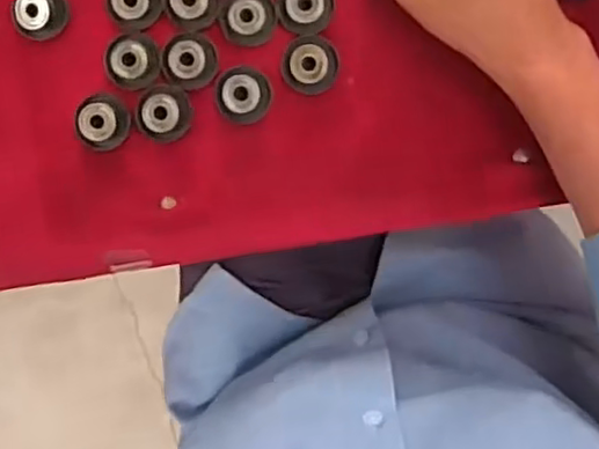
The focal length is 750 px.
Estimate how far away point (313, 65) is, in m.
0.420
